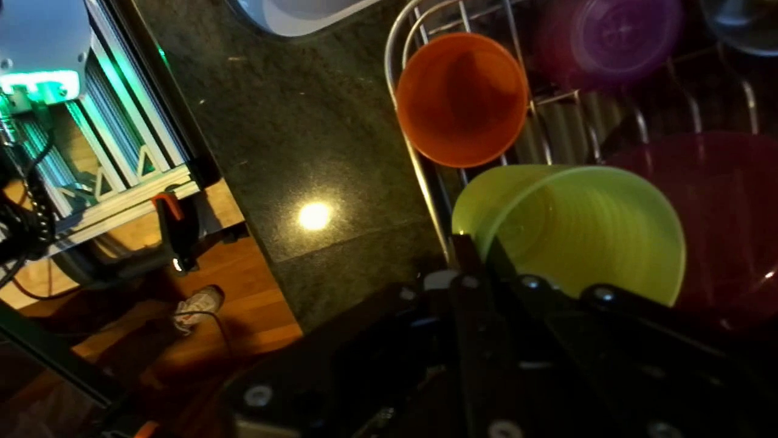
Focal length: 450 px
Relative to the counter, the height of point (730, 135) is 82 mm.
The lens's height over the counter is 404 mm.
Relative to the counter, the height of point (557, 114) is 40 mm.
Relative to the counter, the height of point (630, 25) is 135 mm.
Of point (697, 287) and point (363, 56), point (363, 56) is lower.
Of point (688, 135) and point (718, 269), point (688, 135) is higher.
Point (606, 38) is 135 mm above the counter.
